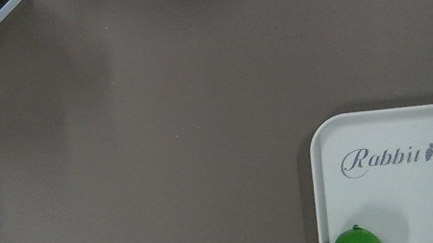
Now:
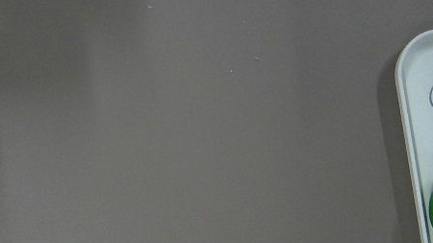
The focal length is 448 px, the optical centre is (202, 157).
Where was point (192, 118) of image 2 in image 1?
[145, 172]
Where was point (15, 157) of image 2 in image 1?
[11, 194]
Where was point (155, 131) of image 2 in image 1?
[115, 180]
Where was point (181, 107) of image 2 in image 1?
[136, 163]
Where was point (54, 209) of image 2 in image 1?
[39, 235]
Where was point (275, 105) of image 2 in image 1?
[211, 165]
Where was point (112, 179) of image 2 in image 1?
[82, 215]
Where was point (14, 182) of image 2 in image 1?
[11, 213]
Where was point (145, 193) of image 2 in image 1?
[107, 227]
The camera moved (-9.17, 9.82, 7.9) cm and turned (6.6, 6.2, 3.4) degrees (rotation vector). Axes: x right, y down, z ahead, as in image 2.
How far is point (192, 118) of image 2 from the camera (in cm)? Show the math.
In image 1: (145, 172)
Lens distortion: small
Corrected for the turn = (145, 172) rotated by (-6.6, -6.2, -3.4) degrees = (96, 230)
Shift in y = 230 − 118 = 112 px
Pixels from centre = 230 − 157 = 73 px
Depth = (focal length × move down − pixels from centre × move ahead) ÷ shift = (448 × 9.82 − 73 × 7.9) ÷ 112 = (4399.36 − 576.7) ÷ 112 = 3822.66 ÷ 112 = 34.1 cm
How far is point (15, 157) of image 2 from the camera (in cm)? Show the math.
In image 1: (11, 194)
Lens distortion: small
Corrected for the turn = (11, 194) rotated by (-6.6, -6.2, -3.4) degrees = (-49, 264)
Shift in y = 264 − 157 = 107 px
Pixels from centre = 264 − 157 = 107 px
Depth = (focal length × move down − pixels from centre × move ahead) ÷ shift = (448 × 9.82 − 107 × 7.9) ÷ 107 = (4399.36 − 845.3) ÷ 107 = 3554.06 ÷ 107 = 33.2 cm
